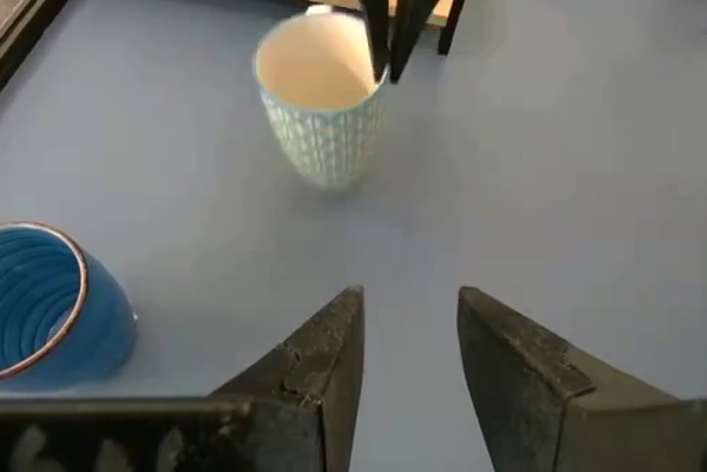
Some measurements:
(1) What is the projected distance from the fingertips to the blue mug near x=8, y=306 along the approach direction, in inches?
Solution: 5.7 inches ahead.
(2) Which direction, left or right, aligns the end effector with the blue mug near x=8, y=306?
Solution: It's left for the blue mug near x=8, y=306.
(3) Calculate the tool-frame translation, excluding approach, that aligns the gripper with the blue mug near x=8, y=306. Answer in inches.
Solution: Move the gripper 9.3 inches left and 3.3 inches down.
